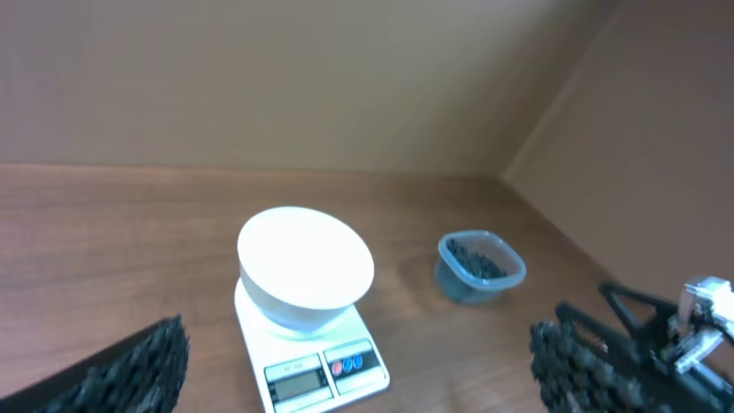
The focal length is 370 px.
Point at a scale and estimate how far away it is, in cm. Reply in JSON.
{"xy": [319, 368], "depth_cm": 42.3}
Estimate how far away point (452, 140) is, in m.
0.948
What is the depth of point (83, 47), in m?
0.484
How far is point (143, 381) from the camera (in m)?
0.078
